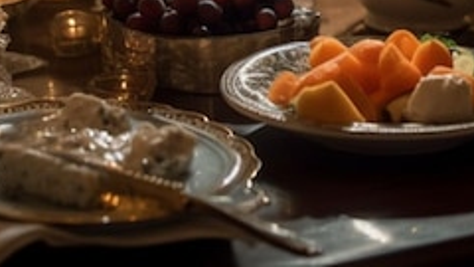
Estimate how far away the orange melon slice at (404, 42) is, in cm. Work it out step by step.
Edges: (389, 35), (414, 53)
True size ≈ 2.7 cm
Size in the image = √((414 - 389)² + (53 - 35)²) = 31 px
Focal length ≈ 1720 px
Depth = focal length × true size / size in the image = 1720 × 2.7 / 31 = 149.8 cm
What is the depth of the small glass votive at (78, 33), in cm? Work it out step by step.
Edges: (48, 33), (101, 33)
True size ≈ 5.2 cm
Size in the image = 101 - 48 = 53 px
Depth = focal length × true size / size in the image = 1720 × 5.2 / 53 = 168.8 cm
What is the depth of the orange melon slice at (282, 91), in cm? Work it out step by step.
Edges: (284, 71), (284, 106)
True size ≈ 2.9 cm
Size in the image = 106 - 71 = 35 px
Depth = focal length × true size / size in the image = 1720 × 2.9 / 35 = 142.5 cm
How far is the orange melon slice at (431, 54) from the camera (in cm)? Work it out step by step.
Edges: (410, 59), (452, 59)
True size ≈ 3.5 cm
Size in the image = 452 - 410 = 42 px
Depth = focal length × true size / size in the image = 1720 × 3.5 / 42 = 143.3 cm
